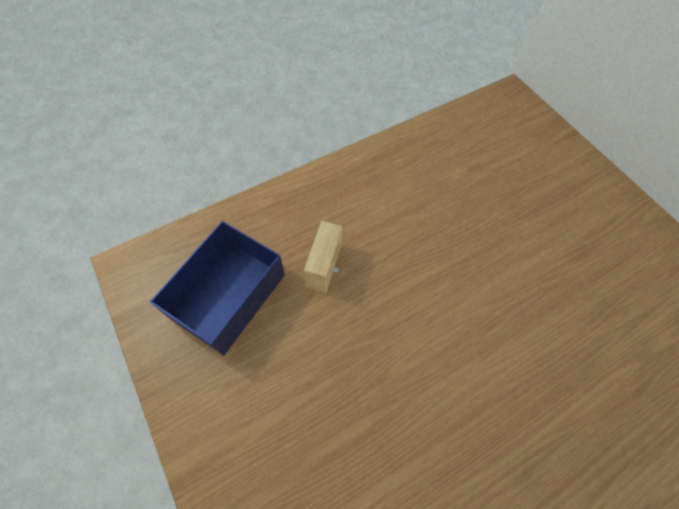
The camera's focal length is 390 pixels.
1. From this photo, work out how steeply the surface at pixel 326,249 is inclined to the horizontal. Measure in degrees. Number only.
0
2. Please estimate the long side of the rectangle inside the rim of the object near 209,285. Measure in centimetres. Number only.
13.9
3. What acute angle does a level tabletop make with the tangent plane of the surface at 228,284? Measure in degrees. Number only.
0
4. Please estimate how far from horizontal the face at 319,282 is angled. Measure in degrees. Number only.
90
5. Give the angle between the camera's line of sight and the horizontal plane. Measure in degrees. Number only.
63
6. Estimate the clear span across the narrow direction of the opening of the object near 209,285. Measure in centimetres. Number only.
9.6
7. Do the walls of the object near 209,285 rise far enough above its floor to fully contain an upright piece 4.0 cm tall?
yes
